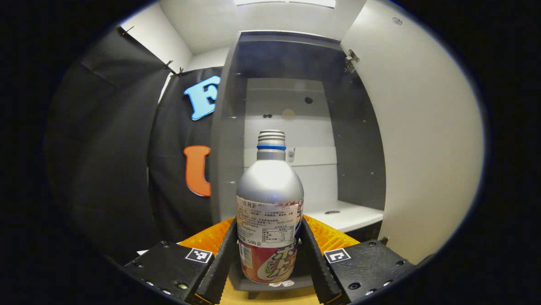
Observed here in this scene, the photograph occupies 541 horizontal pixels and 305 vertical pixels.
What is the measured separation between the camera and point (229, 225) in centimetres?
11.4

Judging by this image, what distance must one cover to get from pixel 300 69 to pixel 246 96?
25.2 centimetres

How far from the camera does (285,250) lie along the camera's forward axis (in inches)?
3.54

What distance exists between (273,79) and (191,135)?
52.0 cm

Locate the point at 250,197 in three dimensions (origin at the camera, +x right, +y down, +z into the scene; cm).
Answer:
(-1.4, 3.5, 9.5)

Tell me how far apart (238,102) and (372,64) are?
390 mm

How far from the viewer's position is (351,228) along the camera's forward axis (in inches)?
8.19

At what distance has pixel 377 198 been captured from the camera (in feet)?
0.88

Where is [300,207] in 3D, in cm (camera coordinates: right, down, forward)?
(2.2, 4.7, 10.2)

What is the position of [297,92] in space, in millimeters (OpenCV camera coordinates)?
(115, -288, 563)

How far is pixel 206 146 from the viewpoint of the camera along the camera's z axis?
2.226 ft

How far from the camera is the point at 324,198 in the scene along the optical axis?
472 millimetres

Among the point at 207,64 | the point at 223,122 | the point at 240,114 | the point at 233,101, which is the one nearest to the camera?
the point at 223,122

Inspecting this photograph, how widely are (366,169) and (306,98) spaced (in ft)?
1.30

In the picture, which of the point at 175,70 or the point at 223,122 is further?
the point at 175,70

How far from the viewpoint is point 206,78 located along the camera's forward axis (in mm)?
794

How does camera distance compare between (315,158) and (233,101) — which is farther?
(315,158)

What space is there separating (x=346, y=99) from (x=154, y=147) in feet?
3.15

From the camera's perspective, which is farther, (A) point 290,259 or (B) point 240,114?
(B) point 240,114

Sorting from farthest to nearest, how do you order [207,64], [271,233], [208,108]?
[207,64], [208,108], [271,233]

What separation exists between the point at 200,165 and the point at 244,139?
311 mm

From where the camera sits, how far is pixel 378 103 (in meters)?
0.26

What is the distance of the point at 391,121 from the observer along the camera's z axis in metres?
0.22
